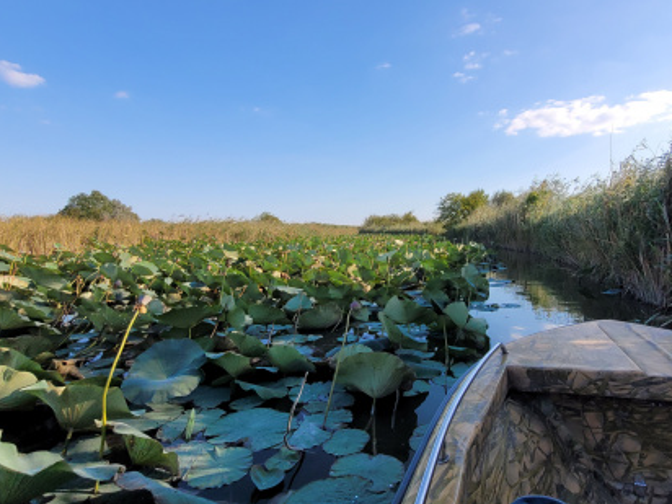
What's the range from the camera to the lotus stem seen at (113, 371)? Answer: About 194.4 cm.
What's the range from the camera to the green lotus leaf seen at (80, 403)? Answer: About 197.7 cm.
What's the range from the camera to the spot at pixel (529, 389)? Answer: About 215.2 cm.
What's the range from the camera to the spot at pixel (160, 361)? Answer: About 250.0 cm.
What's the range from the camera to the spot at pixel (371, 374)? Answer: About 247.6 cm.
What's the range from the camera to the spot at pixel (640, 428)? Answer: About 216.9 cm.
